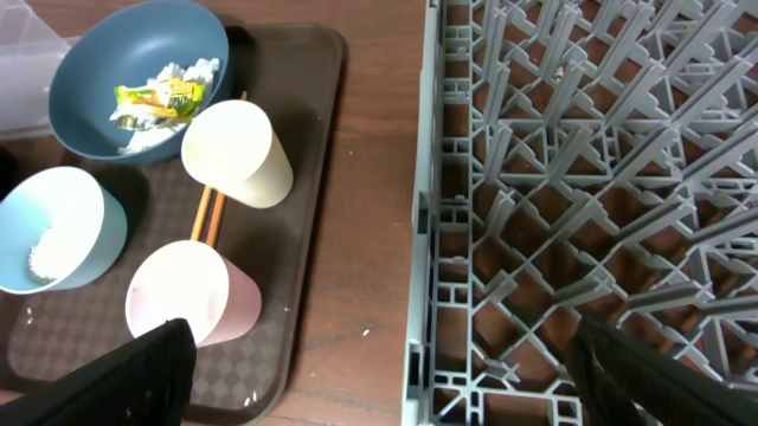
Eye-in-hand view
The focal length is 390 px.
(1) To reach the black tray at x=62, y=326, does the white cup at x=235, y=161 need to go left or right, judging by the image?
Solution: left
(2) Straight-line distance from the fingertips of the gripper to the bowl at x=59, y=201: greater than 30 cm? Return a boolean.
Solution: True
(3) With respect to the image's vertical axis, is the black tray at x=62, y=326 displaced down or up from the bowl at x=59, y=201?
Solution: down
(4) Picture-wise, does getting the white cup to the black tray at x=62, y=326 require moving it down or up?
Solution: down
